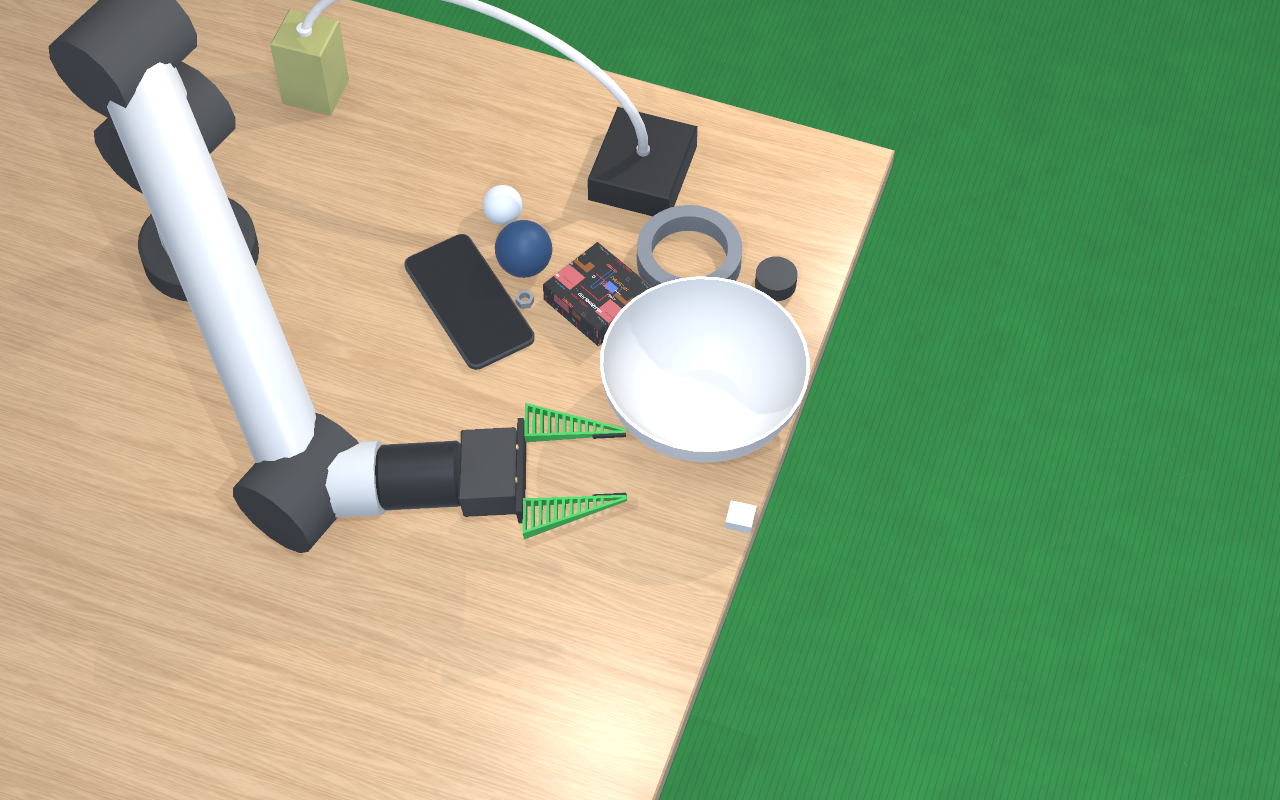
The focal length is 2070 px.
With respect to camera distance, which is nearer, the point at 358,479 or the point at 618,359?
the point at 358,479

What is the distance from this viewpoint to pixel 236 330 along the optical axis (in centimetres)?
181.8

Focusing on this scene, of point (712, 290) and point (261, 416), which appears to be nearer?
point (261, 416)

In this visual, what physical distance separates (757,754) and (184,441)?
42.40 inches

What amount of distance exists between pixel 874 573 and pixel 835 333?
0.405 meters

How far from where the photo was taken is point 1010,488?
296.8cm

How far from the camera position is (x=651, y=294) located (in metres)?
1.960

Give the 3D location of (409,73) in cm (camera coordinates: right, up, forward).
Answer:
(-24.4, 34.6, 219.7)

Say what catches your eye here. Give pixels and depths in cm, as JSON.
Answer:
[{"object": "ball", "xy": [502, 204], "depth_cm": 205.9}, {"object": "nut", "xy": [524, 295], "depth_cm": 204.0}]

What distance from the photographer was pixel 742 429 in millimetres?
1957

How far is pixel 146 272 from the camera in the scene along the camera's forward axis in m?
2.035

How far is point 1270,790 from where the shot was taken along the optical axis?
2727 millimetres

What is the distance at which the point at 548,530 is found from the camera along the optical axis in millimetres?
1825

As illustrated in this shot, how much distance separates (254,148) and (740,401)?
58.2 cm

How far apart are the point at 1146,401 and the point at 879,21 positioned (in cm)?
82.1

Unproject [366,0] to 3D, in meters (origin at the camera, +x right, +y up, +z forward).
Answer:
(-0.456, 0.666, 3.457)

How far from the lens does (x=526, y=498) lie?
183.3 cm

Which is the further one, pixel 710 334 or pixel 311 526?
pixel 710 334
